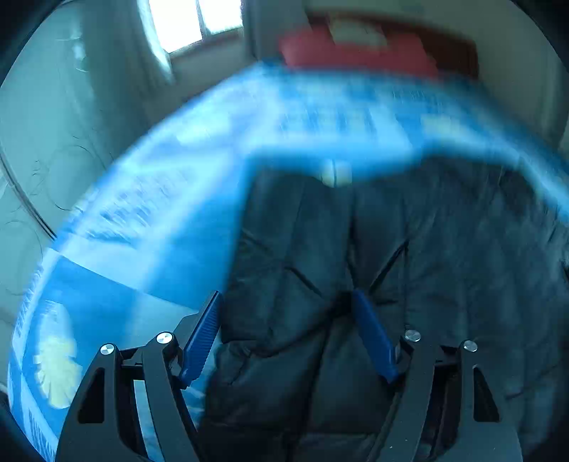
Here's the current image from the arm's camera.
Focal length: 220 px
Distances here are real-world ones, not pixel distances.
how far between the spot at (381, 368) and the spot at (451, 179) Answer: 0.189 metres.
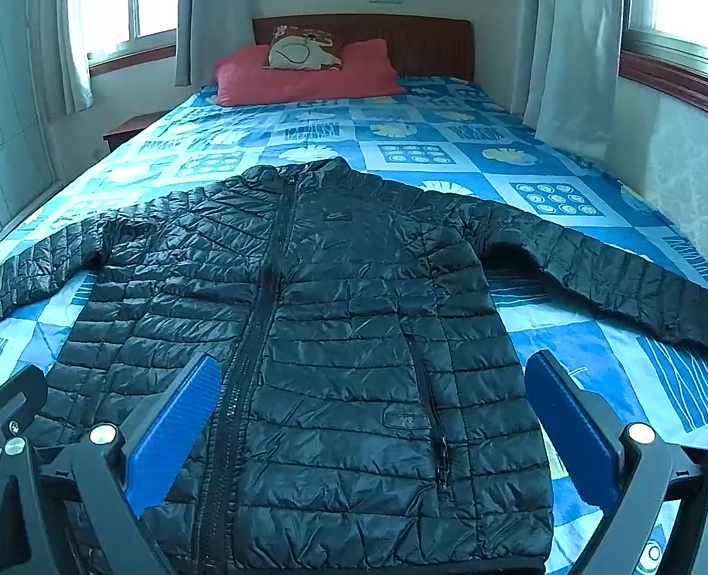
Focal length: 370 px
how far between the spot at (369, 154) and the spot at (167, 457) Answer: 0.817 metres.
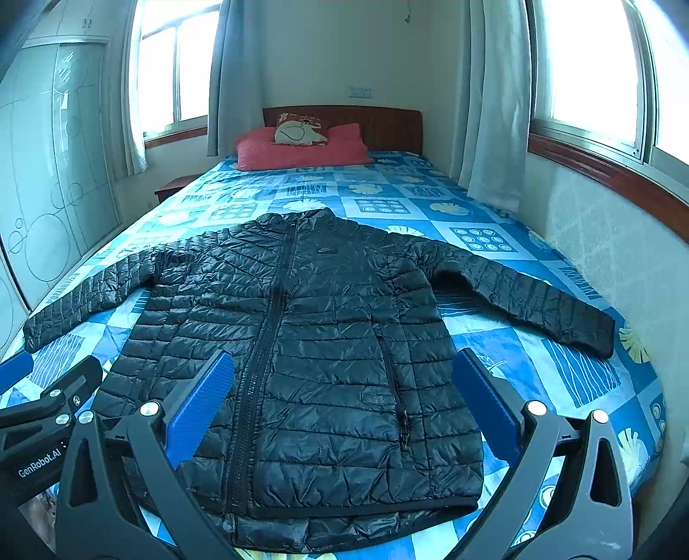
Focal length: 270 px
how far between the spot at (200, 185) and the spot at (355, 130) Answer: 1.059 metres.
